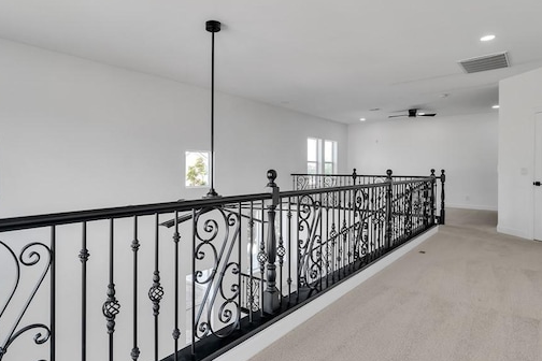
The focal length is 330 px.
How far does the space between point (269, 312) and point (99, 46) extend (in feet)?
12.6

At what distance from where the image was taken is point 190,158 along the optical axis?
6.10 metres

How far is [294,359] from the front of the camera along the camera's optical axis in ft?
6.55

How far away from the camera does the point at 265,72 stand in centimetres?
532

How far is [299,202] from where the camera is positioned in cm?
250

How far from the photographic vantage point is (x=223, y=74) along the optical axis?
5.40 metres

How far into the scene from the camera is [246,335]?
199 cm

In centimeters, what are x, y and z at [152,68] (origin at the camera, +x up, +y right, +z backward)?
(174, -185, -495)

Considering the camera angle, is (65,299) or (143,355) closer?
(65,299)

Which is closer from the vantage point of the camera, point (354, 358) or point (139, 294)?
point (354, 358)

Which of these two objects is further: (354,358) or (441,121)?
(441,121)

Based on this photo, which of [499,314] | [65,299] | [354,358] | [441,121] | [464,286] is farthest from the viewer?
[441,121]

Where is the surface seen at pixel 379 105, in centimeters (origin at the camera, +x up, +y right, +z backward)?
(179, 256, -812)

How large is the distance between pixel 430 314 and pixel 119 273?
4.19 meters

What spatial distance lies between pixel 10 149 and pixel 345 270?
410 cm

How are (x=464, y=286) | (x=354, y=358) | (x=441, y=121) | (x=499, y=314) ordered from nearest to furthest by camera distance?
(x=354, y=358) < (x=499, y=314) < (x=464, y=286) < (x=441, y=121)

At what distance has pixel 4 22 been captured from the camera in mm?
3282

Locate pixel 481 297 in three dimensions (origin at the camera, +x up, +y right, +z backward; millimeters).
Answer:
(-1018, 1820, -3010)

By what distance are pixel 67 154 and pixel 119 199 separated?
1.01 m

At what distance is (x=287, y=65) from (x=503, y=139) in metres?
3.94

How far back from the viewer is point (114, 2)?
118 inches

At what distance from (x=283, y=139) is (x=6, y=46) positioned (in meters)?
5.95

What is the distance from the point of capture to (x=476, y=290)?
3.16 m
